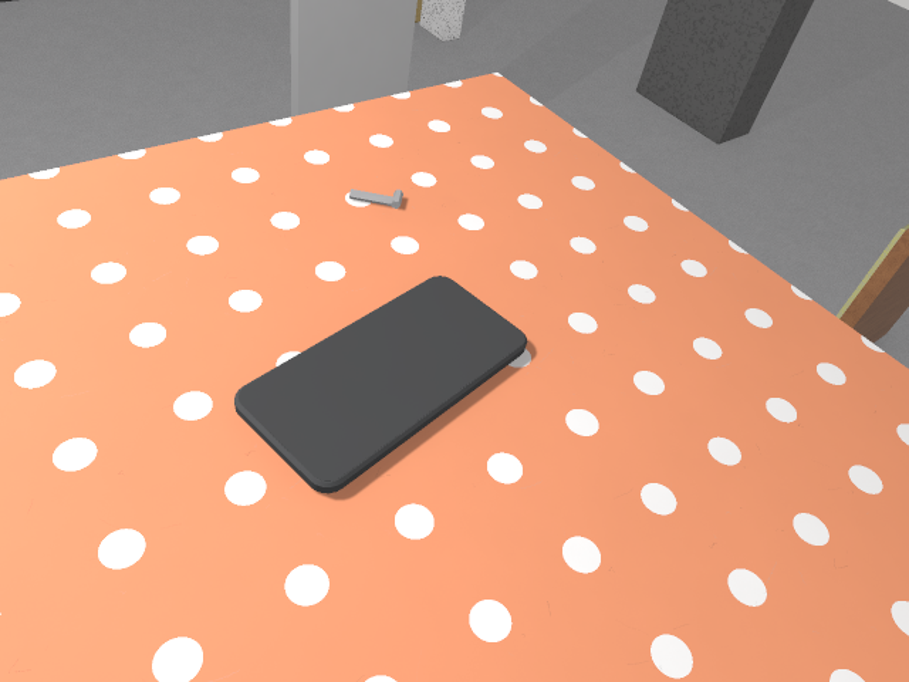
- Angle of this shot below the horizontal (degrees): 45 deg
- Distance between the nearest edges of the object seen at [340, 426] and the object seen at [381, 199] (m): 0.075m
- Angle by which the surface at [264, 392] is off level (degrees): 0 deg
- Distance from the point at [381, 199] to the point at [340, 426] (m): 0.191m
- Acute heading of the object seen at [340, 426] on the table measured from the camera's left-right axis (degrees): 47 deg
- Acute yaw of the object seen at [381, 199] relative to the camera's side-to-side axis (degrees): 5 deg
